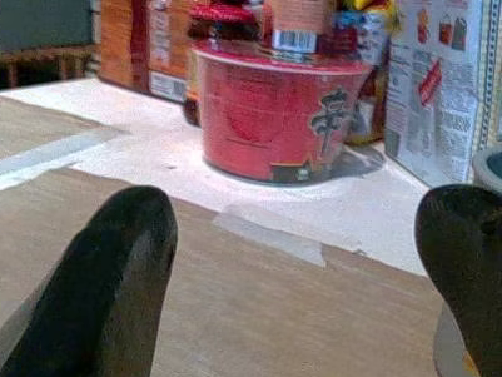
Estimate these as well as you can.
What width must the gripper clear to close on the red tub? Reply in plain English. About 10.6 cm.
